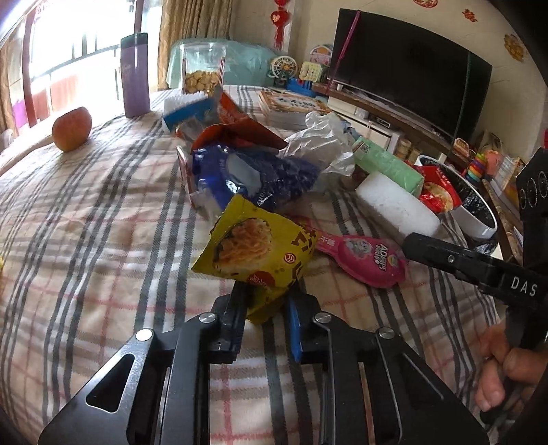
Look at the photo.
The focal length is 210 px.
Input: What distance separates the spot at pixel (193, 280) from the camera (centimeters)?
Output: 12.9cm
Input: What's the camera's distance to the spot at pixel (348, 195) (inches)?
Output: 8.1in
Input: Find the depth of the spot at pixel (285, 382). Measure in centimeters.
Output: 8.9cm
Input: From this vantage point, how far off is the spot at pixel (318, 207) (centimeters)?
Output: 19.0cm
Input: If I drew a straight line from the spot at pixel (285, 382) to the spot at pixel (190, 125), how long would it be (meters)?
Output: 0.168m
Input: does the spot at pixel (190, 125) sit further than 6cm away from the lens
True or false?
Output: true
